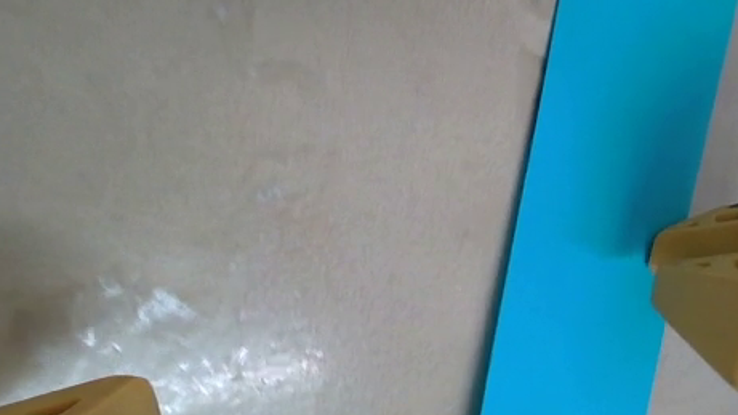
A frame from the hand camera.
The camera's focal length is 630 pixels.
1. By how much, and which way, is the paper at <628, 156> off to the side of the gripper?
right: 0.058 metres
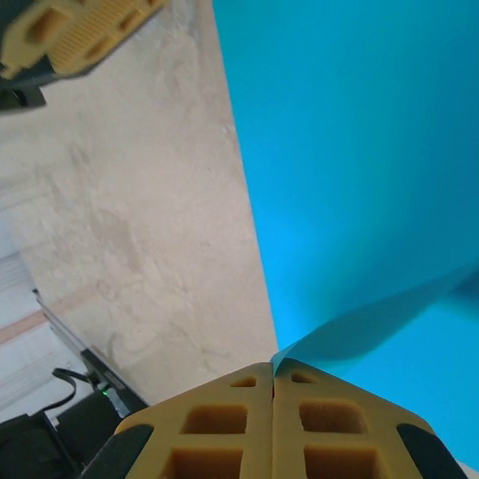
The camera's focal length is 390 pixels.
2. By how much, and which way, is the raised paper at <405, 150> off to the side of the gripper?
right: 0.029 metres
